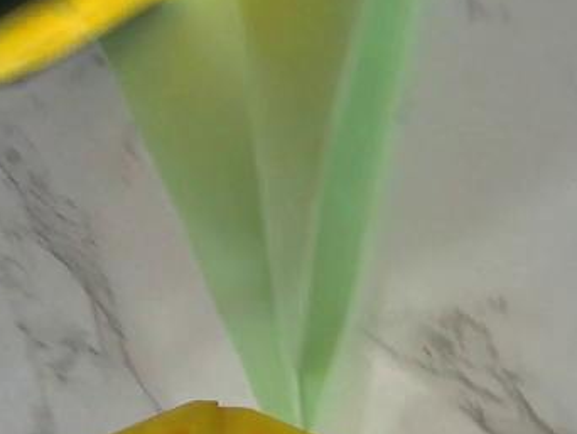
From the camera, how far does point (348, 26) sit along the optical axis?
0.340 feet

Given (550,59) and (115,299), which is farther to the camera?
(115,299)

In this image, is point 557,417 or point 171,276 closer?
point 557,417

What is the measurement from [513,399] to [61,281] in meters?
0.101

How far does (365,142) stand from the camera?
0.106 meters

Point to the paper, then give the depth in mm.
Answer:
(326, 162), 110 mm

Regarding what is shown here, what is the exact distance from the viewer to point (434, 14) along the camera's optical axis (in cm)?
9.7

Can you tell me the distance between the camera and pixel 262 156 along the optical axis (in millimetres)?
117

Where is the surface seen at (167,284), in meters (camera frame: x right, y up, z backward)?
(-0.025, -0.014, -0.134)

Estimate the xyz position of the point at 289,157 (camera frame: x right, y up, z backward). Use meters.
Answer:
(0.000, 0.010, -0.114)

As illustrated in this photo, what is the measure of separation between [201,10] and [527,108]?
0.059 m

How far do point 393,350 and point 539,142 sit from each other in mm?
39

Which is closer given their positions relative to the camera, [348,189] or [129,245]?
[348,189]

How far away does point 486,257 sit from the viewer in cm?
9.9

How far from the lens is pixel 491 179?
0.317 ft

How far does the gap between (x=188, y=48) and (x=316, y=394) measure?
0.219ft

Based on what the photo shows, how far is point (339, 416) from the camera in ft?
0.384

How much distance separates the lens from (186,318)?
133mm
